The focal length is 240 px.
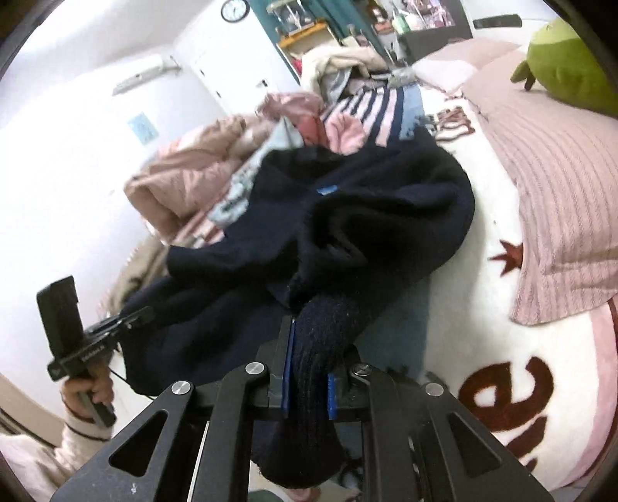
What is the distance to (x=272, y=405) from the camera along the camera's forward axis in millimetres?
62

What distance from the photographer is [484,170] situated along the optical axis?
24.8cm

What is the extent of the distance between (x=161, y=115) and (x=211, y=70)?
3.599ft

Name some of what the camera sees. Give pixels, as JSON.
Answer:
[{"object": "pink pillow", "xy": [559, 192]}]

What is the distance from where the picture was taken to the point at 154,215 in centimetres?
71.7

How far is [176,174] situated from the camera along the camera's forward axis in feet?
2.396

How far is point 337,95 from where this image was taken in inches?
57.05

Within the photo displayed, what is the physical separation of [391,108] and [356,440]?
853 millimetres

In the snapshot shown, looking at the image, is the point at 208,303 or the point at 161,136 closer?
the point at 208,303

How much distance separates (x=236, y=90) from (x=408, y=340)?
3719mm

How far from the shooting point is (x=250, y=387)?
0.069m

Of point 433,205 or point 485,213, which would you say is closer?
point 433,205

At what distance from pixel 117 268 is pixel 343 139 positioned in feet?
7.508

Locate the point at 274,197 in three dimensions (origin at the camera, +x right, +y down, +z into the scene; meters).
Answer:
(-0.050, -0.111, 0.394)

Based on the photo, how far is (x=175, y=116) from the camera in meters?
2.321

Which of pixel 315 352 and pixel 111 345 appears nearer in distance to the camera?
pixel 315 352

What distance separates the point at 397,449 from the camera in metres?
0.041

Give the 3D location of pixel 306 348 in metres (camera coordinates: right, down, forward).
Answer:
(0.001, 0.032, 0.085)
